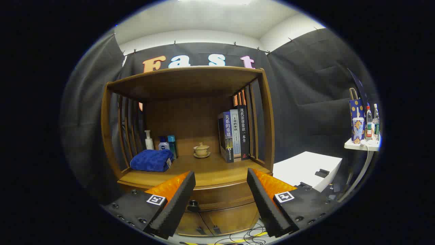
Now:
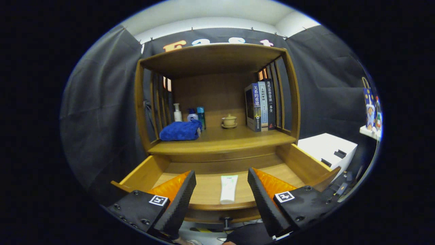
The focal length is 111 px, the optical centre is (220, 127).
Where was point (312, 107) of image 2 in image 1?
[291, 126]
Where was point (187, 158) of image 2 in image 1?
hidden
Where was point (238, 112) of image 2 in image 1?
[211, 140]
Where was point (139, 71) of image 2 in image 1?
[106, 96]
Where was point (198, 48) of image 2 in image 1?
[168, 72]
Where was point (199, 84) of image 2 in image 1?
[171, 109]
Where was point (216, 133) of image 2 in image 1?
[188, 163]
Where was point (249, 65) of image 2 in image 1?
[223, 89]
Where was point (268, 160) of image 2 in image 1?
[242, 191]
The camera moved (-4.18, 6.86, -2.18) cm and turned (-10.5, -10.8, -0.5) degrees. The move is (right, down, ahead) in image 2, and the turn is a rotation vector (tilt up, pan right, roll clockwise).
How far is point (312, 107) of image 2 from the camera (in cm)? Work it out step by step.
Match in image 1: (291, 126)
Lens distortion: too large to triangulate
Depth ≈ 89.3 cm
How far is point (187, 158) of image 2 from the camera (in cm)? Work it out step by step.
Match in image 1: hidden, so can't triangulate
Depth ≈ 47.4 cm
